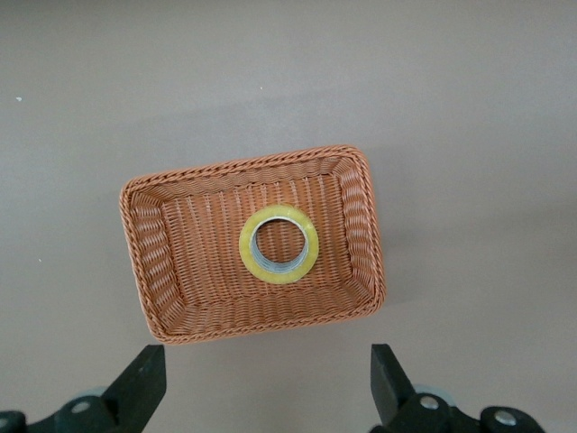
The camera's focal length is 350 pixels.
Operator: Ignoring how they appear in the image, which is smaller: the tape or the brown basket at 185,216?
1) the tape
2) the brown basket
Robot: 1
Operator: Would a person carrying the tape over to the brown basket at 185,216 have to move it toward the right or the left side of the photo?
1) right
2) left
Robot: 2
